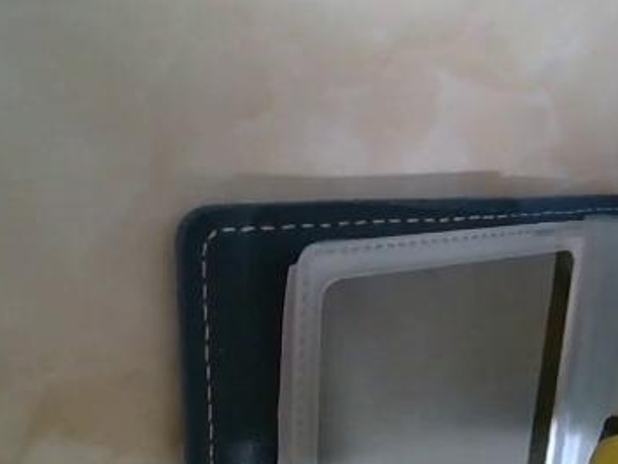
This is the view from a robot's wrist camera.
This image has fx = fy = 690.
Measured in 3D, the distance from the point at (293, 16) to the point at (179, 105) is 0.020 m.
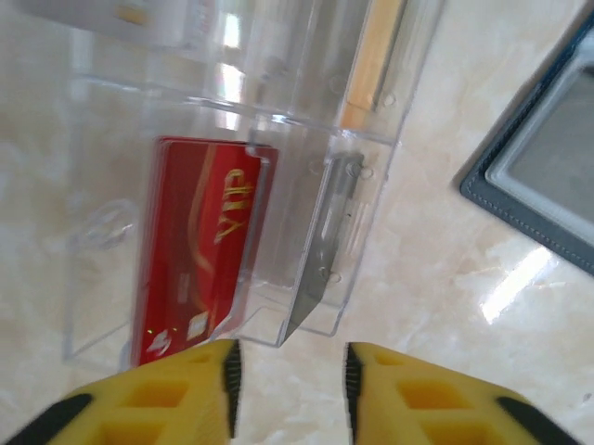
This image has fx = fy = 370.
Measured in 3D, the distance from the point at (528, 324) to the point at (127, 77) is 0.256 m.
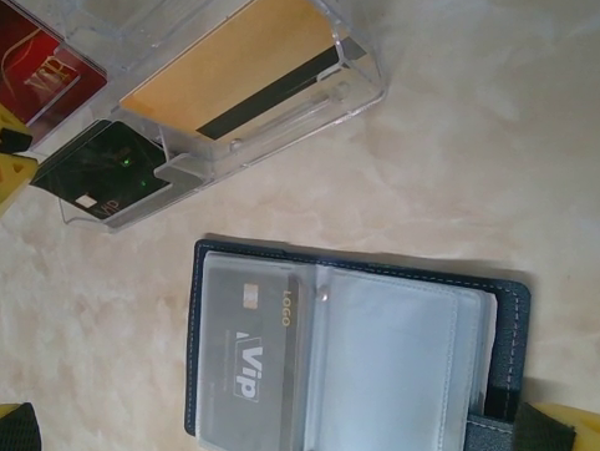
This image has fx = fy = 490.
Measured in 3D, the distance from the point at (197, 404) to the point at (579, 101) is 0.206 m.
